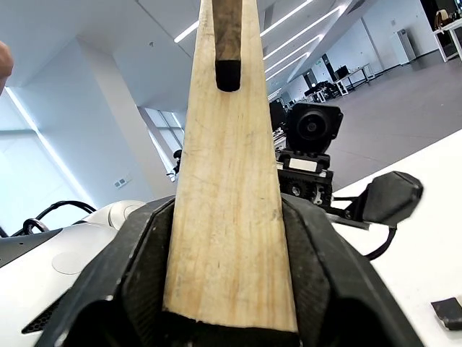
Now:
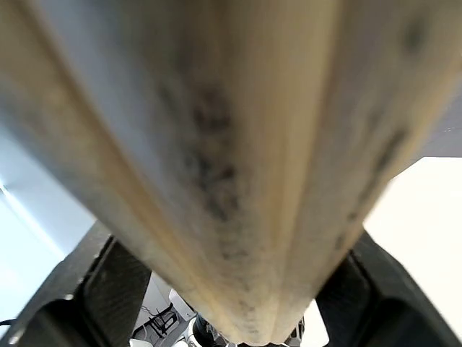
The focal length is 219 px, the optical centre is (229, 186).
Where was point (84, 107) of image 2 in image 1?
out of view
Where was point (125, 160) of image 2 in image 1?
out of view
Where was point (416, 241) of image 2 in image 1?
out of view
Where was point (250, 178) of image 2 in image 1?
out of view
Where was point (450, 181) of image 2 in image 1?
out of view
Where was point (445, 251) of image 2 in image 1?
out of view
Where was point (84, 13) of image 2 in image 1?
out of view
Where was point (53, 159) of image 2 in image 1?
out of view
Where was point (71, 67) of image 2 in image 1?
out of view
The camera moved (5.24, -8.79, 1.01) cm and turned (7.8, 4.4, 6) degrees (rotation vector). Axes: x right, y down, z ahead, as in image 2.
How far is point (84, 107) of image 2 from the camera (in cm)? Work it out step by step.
In image 1: out of view, so can't triangulate
Estimated depth ≈ 3.7 cm
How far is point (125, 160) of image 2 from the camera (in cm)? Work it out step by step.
In image 1: out of view, so can't triangulate
Estimated depth ≈ 4.2 cm
